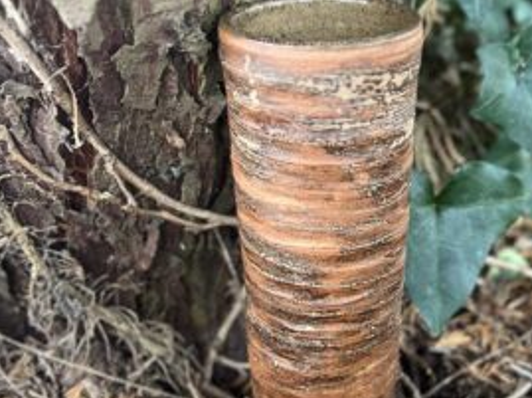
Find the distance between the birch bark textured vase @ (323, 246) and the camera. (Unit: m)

0.391 metres.

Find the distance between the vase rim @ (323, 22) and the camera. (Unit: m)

0.394 metres.

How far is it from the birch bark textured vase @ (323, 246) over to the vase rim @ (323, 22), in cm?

7.5 centimetres.

